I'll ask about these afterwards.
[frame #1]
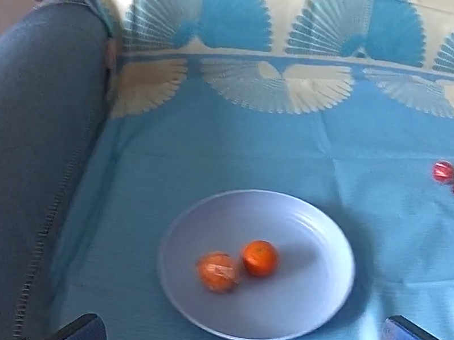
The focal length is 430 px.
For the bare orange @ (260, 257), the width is four centimetres.
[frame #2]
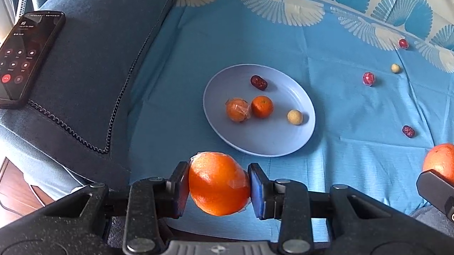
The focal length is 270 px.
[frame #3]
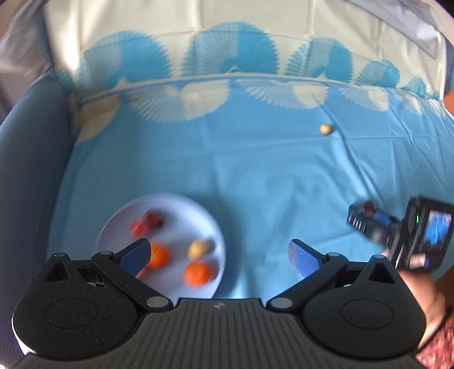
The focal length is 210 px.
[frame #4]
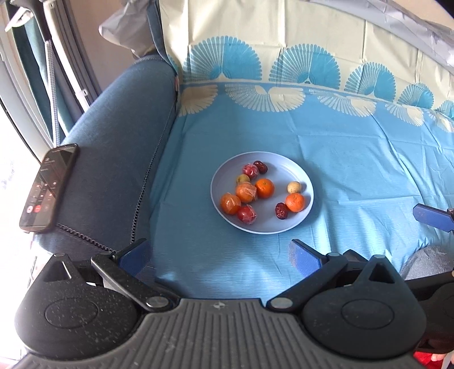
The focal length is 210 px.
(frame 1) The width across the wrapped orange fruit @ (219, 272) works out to four centimetres.
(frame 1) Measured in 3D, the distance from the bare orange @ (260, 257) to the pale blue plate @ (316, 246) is seven centimetres.
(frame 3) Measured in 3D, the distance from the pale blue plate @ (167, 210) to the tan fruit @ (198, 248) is eight centimetres.
